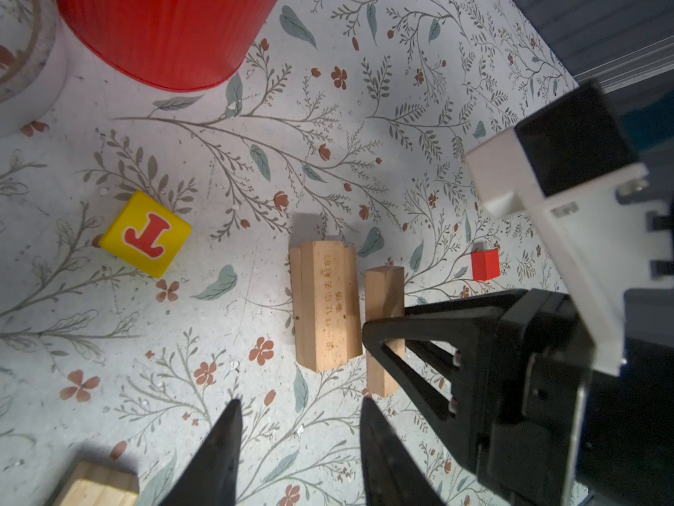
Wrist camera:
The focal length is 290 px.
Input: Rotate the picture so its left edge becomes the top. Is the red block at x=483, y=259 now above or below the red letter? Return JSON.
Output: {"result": "below"}
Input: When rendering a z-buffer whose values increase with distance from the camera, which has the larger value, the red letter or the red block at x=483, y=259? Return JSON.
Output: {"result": "the red block"}
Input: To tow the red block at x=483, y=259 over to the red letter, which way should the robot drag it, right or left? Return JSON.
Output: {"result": "left"}
